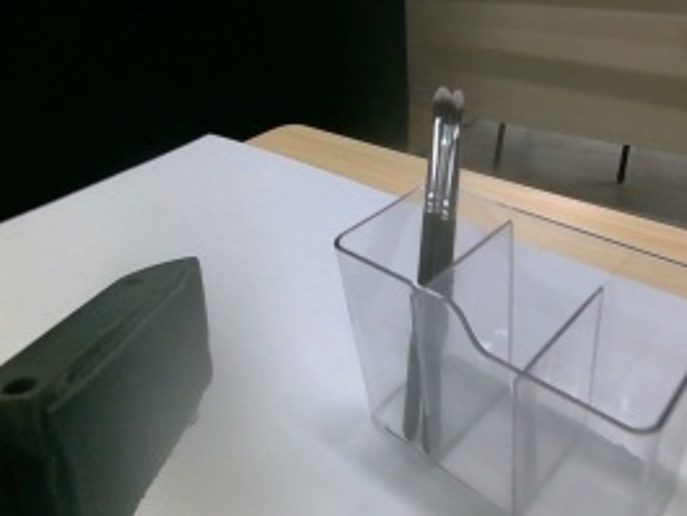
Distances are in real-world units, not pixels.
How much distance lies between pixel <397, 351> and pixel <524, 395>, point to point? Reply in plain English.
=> Approximately 6.0 cm.
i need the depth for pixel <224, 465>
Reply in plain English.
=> 26.5 cm from the camera.
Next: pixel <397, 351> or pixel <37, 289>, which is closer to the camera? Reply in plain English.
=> Pixel <397, 351> is nearer the lens.
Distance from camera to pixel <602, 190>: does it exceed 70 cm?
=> yep
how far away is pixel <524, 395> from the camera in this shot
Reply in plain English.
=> Roughly 17.0 cm from the viewpoint.
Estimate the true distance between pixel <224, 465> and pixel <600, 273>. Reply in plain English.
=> Looks like 18.4 cm.
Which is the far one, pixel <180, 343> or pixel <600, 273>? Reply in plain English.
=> Pixel <600, 273> lies farther out.
